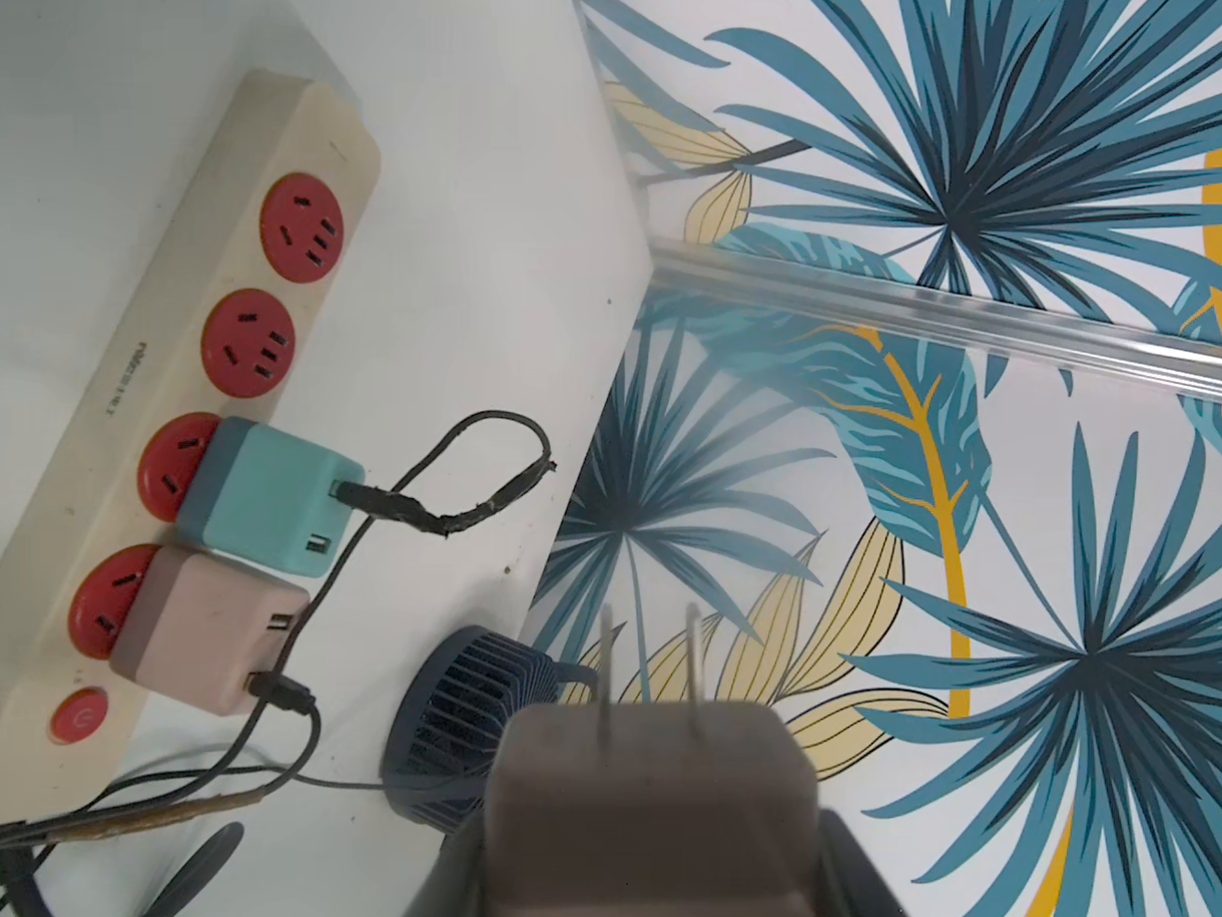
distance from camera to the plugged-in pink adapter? Approximately 21.3 cm.
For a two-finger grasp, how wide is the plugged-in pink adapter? Approximately 4.8 cm.
